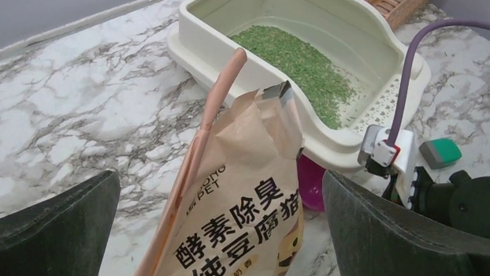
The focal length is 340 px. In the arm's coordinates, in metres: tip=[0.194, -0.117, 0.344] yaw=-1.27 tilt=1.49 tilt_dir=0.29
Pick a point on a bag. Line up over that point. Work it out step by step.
Bag: pixel (227, 240)
Where the gripper would land: (216, 267)
Gap right in the image ~ 0.008 m
Gap up in the image ~ 0.019 m
Image right, in the arm's axes = (cos(yaw), sin(yaw)) = (cos(-1.27), sin(-1.27)) = (0.296, -0.955)
Image up, in the arm's axes = (-sin(yaw), cos(yaw)) = (0.955, 0.296)
Move = gap right * image right + gap up * image up = 0.008 * (0.296, -0.955) + 0.019 * (0.955, 0.296) = (0.021, -0.002) m
New position = tip + move = (0.194, -0.117) + (0.021, -0.002) = (0.215, -0.119) m
Length of the move = sqrt(0.021**2 + (-0.002)**2) = 0.021 m
Already lined up (within 0.02 m)? 0.021 >= 0.02, so no
